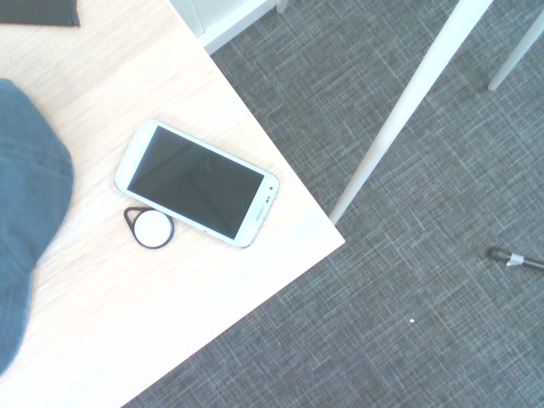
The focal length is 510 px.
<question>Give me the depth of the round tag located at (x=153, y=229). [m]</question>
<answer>I'd estimate 0.435 m.</answer>
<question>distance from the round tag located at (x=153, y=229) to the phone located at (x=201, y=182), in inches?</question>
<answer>About 2.2 in, straight-line.</answer>
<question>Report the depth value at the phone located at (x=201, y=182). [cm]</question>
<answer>That's 43.1 cm.</answer>
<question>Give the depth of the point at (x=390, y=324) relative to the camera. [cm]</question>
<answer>About 120.6 cm from the camera.</answer>
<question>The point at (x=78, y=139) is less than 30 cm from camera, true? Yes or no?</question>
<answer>no</answer>
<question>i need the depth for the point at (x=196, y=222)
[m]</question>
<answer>Depth: 0.430 m.</answer>
